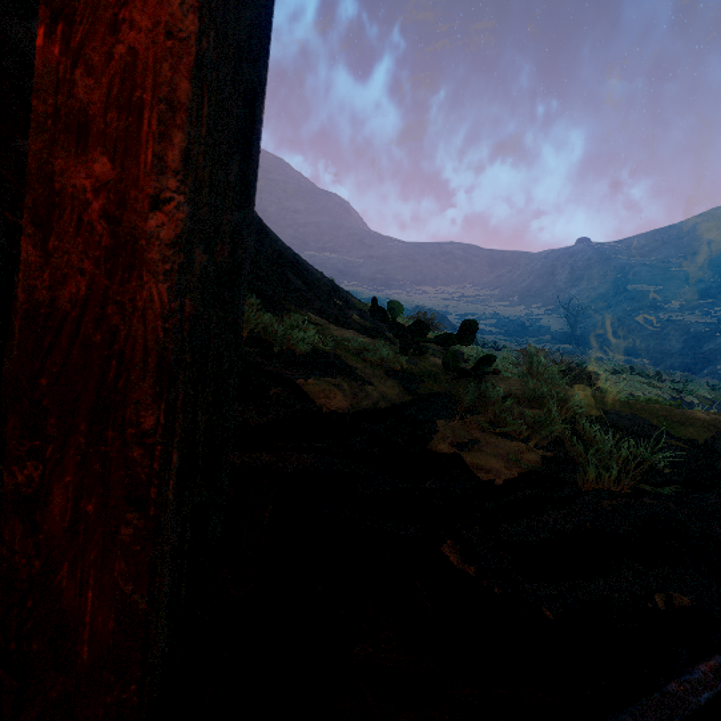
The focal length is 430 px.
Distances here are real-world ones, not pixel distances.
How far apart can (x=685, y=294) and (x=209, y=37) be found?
6883cm

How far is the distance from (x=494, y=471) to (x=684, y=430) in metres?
1.68

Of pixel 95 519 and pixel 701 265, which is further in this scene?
pixel 701 265

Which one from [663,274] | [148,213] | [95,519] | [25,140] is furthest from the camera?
[663,274]

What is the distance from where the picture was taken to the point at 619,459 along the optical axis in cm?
257

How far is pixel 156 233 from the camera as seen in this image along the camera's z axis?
21.6 inches

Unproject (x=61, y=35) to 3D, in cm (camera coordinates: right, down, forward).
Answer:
(-39, -42, 57)

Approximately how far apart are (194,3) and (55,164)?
27 cm

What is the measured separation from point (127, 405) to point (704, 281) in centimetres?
7334

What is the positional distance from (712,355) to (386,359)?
47075 millimetres

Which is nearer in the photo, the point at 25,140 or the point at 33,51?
the point at 25,140

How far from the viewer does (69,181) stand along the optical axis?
573mm

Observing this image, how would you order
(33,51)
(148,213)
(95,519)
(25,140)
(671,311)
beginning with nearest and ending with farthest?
1. (148,213)
2. (95,519)
3. (25,140)
4. (33,51)
5. (671,311)

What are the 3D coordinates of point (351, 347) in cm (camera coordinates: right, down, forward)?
(-7, -10, 357)

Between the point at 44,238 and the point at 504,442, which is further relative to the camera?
the point at 504,442

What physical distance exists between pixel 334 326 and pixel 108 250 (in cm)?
404

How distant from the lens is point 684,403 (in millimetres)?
14803

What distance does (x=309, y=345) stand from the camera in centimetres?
309

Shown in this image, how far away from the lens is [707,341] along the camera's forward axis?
4008 cm

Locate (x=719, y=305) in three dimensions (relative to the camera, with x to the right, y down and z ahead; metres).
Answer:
(43.00, -6.60, 49.70)

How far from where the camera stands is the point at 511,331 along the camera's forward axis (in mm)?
58804

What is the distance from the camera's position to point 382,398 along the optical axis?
2.89 metres

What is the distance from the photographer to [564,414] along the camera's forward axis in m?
3.13
